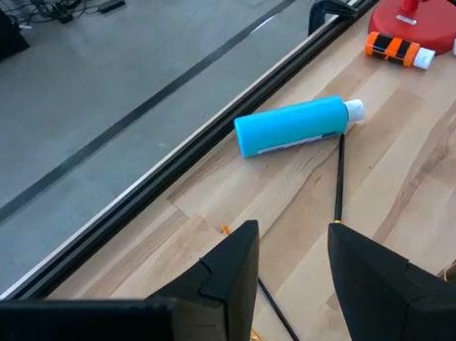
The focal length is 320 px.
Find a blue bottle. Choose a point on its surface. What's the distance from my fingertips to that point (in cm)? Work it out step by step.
Where the fingertips would meet: pixel (294, 234), depth ≈ 11.0 cm
Blue bottle: pixel (272, 130), depth ≈ 38.0 cm
Forward = object depth - fingertip depth = 38.0 - 11.0 = 27.0 cm
Right of the fingertips ≈ -0.1 cm
Down from the fingertips ≈ -7.7 cm
Total distance = √(forward² + right² + down²) = √(27.0² + (-0.1)² + (-7.7)²) = 28.1 cm
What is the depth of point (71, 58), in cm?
199.9
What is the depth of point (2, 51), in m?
1.989
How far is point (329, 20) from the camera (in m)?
0.547
